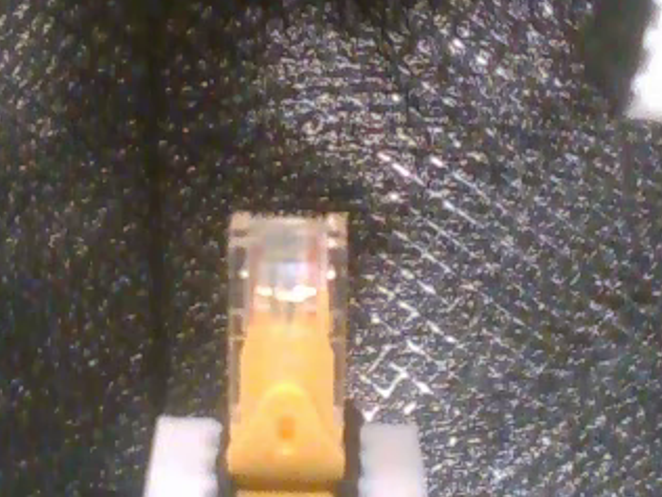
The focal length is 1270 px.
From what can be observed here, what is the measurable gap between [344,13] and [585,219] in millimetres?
106

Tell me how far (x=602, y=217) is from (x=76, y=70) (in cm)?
18.2

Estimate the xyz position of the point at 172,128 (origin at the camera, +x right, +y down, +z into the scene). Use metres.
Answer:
(-0.053, -0.040, 0.421)

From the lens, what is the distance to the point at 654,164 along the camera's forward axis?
42.9 cm

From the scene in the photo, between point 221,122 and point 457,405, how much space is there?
122 millimetres

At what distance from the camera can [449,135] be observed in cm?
42.5

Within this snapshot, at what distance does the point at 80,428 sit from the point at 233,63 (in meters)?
0.130

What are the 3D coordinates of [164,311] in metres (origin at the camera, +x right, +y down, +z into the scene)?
(-0.055, 0.021, 0.423)

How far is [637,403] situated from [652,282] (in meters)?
0.040

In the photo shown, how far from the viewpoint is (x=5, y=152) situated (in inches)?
16.49

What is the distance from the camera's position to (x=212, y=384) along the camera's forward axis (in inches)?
16.67

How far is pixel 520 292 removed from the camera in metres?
0.428

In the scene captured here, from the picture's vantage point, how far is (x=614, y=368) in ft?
1.409

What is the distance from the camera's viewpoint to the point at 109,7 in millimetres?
418

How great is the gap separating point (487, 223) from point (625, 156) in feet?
0.168

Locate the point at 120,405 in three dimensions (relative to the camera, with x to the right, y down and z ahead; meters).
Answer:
(-0.069, 0.052, 0.423)

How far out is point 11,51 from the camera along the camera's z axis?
418 mm

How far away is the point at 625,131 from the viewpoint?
428mm
